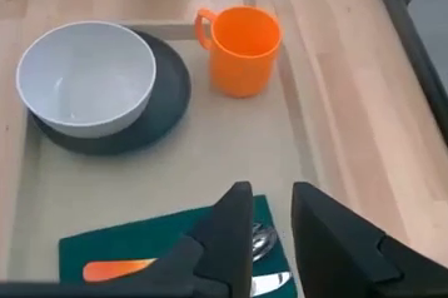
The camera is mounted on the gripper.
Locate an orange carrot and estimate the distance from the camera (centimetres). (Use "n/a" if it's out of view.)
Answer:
n/a
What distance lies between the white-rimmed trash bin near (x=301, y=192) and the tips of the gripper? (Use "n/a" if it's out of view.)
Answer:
n/a
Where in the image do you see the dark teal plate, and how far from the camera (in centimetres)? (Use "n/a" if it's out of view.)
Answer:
(x=165, y=105), 50.6 centimetres
